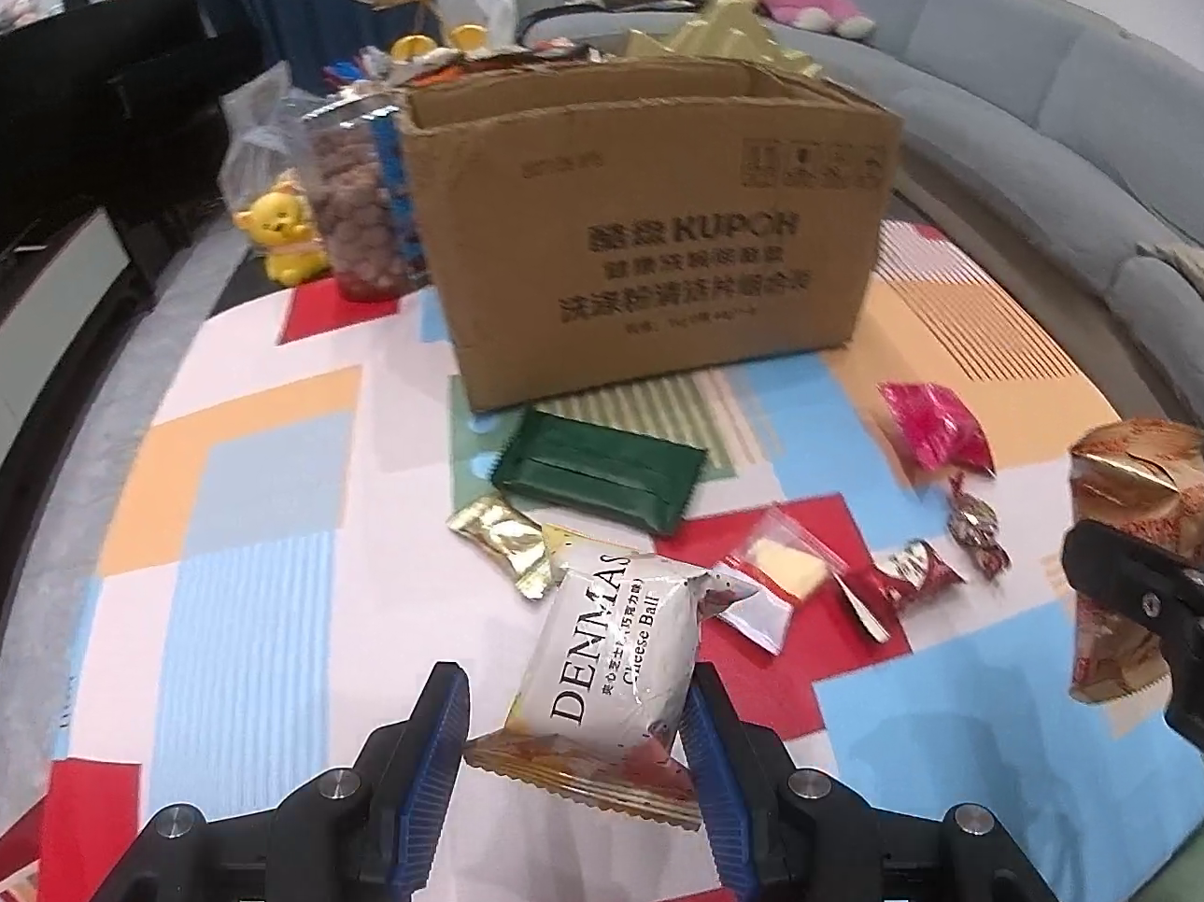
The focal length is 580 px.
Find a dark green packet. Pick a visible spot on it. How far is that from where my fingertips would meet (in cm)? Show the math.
Where the fingertips would meet: at (571, 680), depth ~ 13.1 cm
Dark green packet: at (602, 471), depth ~ 25.8 cm
Forward = object depth - fingertip depth = 25.8 - 13.1 = 12.7 cm
Right of the fingertips ~ 1.4 cm
Down from the fingertips ~ -6.2 cm
Total distance = sqrt(forward**2 + right**2 + down**2) = sqrt(12.7**2 + 1.4**2 + (-6.2)**2) = 14.2 cm
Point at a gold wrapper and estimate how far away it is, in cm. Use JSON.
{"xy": [514, 538], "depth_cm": 24.3}
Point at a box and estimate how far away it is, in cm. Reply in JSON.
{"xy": [617, 218], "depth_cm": 21.6}
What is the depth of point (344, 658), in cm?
22.5
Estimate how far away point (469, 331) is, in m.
0.247
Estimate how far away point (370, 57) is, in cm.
65.7
